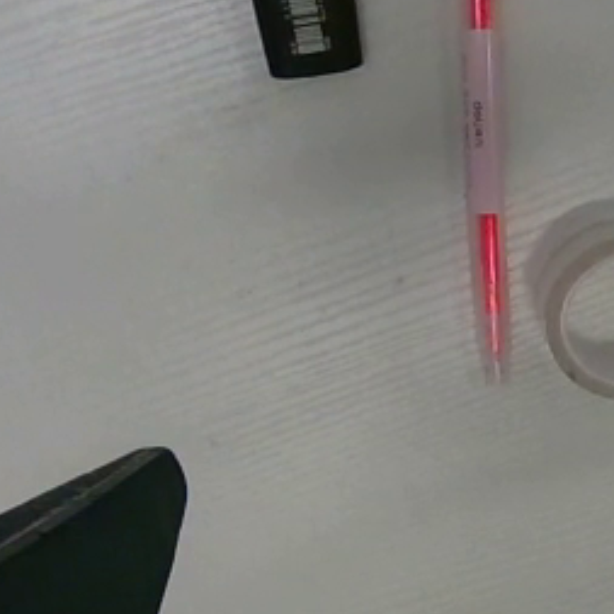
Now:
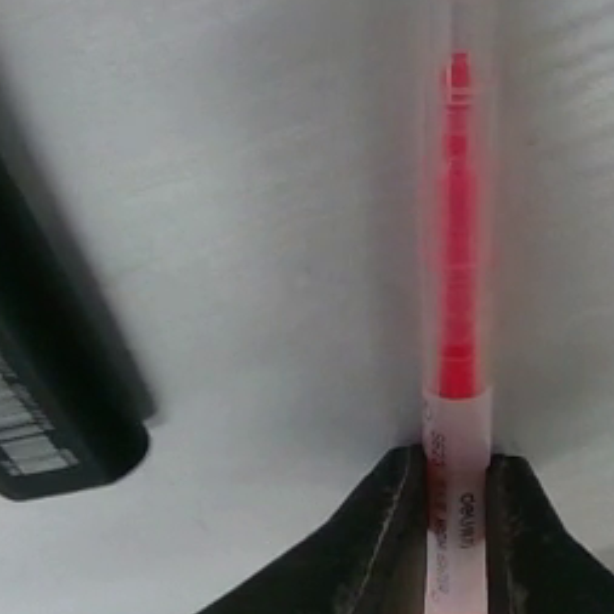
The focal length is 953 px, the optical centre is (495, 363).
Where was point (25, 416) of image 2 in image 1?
[314, 8]
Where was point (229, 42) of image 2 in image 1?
out of view
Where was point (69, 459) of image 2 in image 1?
[326, 45]
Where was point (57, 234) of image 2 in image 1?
out of view
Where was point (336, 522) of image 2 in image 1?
on the gripper
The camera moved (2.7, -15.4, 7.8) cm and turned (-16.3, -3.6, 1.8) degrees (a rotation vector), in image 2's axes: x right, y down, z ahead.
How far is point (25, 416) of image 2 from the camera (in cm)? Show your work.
Same point in image 1: (314, 8)
Lens distortion: small
Without the rotation = (314, 8) rotated by (16.3, 3.6, -1.8) degrees = (334, -335)
Shift in y = -335 − 416 = -751 px
Pixels from centre = -335 − 363 = -698 px
Depth = (focal length × move down − pixels from centre × move ahead) / shift = (953 × (-15.4) − (-698) × 7.8) / (-751) = (-14676.2 − (-5444.4)) / (-751) = -9231.8 / (-751) = 12.3 cm
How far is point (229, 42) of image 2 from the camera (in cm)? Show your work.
Same point in image 1: out of view, so can't triangulate
Depth by eye ≈ 10.6 cm
